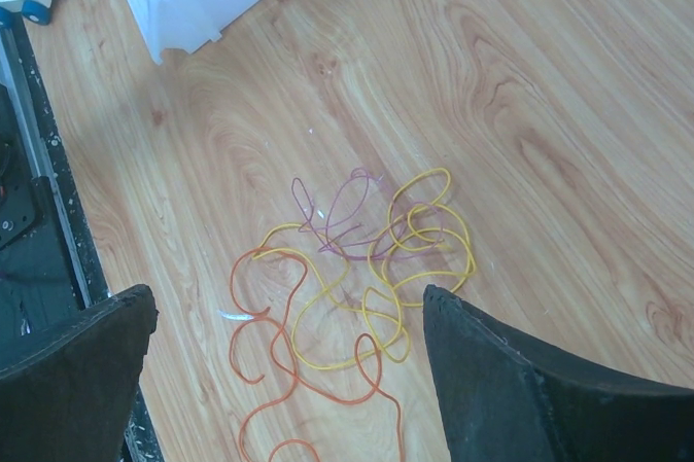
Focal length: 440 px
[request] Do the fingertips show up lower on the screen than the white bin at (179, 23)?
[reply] yes
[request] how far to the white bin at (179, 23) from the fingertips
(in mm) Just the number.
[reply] 324
